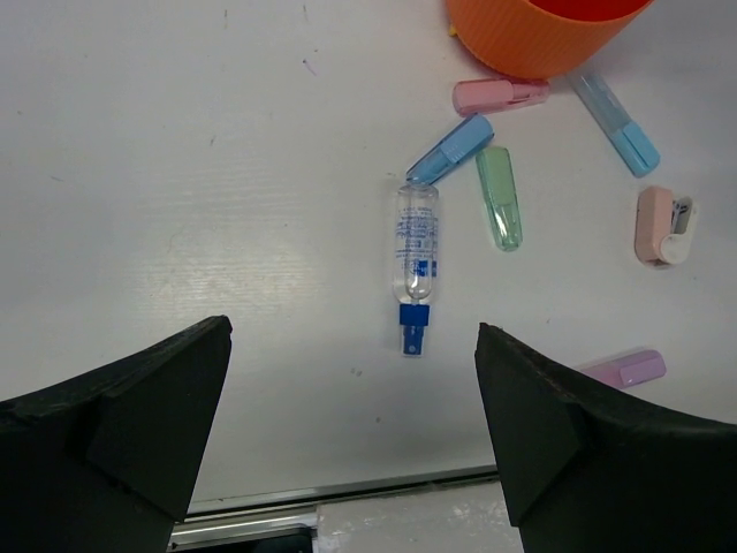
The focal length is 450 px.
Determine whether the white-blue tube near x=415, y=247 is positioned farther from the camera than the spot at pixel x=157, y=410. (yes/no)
yes
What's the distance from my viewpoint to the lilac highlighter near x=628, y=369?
367 mm
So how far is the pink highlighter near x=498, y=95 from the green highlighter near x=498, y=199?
89 mm
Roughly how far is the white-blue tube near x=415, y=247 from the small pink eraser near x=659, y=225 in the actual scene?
209 mm
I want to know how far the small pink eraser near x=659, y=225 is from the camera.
369 mm
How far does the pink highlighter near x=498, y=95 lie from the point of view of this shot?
372 mm
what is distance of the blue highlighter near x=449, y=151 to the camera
362 mm
